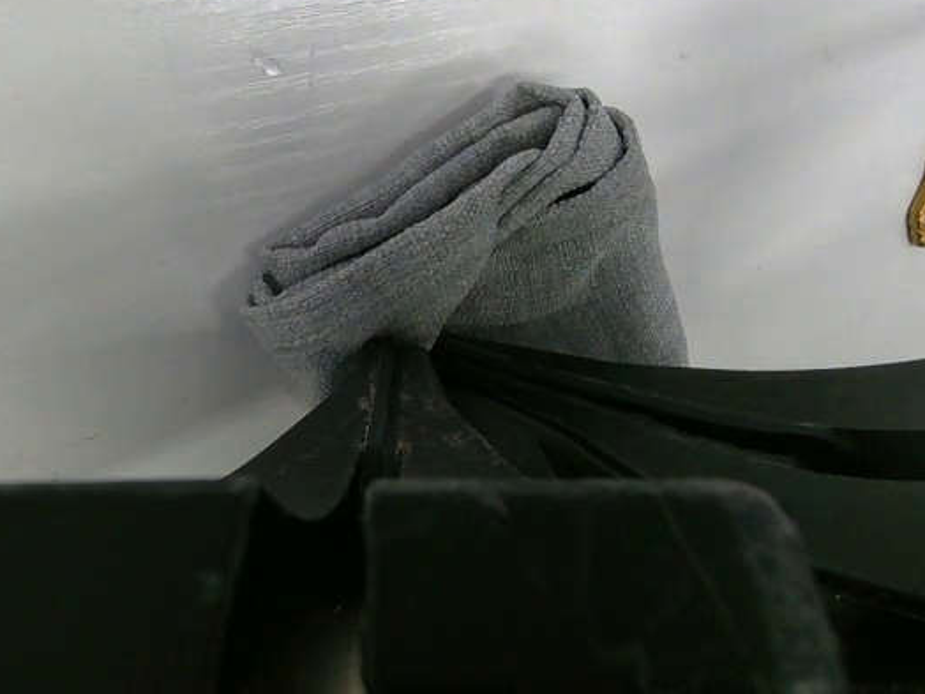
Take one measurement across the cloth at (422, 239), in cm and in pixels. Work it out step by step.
Actual size ~ 8.5 cm
Opposite edges: (263, 253), (655, 219)
Apparent size = sqrt((655 - 263)**2 + (253 - 219)**2) = 393 px
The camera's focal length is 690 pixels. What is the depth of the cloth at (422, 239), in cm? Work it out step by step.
Distance = focal length * actual size / apparent size = 690 * 8.5 / 393 = 14.9 cm
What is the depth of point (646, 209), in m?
0.15
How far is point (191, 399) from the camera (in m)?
0.14
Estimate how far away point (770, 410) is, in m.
0.12
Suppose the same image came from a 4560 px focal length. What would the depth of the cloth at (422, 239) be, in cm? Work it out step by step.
Distance = focal length * actual size / apparent size = 4560 * 8.5 / 393 = 98.6 cm
